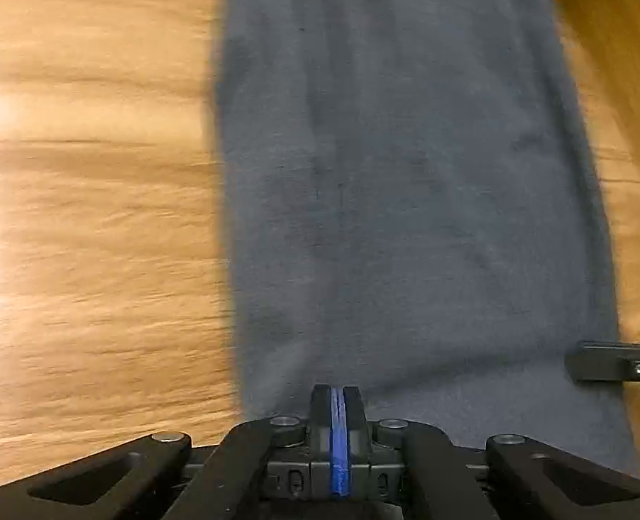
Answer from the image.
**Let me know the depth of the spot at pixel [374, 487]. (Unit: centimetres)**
About 9.7 centimetres.

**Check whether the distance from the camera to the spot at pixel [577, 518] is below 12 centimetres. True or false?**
True.

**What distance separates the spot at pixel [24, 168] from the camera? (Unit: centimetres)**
It's about 14.3 centimetres away.

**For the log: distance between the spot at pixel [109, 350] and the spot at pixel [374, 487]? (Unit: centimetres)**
My estimate is 8.4 centimetres.

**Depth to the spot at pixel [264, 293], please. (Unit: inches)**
Somewhere near 6.7 inches.

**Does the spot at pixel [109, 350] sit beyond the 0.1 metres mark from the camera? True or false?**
True.

